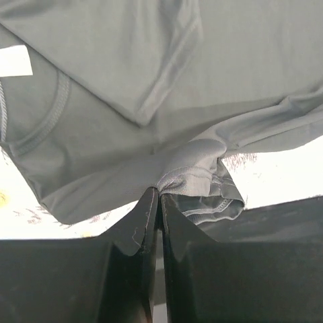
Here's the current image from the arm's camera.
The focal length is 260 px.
Hey, which is nearer the camera, the point at (307,202) or the point at (27,159)? Reply in plain English. -> Should be the point at (27,159).
closer one? the point at (115,182) / the point at (293,62)
Reply in plain English. -> Should be the point at (115,182).
I want to know how far the point at (171,25) is from the camera. Give it in metres. Reply in plain English. -> Around 0.270 m.
distance from camera to the point at (281,106), in metres? Reply in plain English. -> Estimated at 0.320 m.
The point at (15,159) closer than 0.1 m to the lens? Yes or no? -> No.
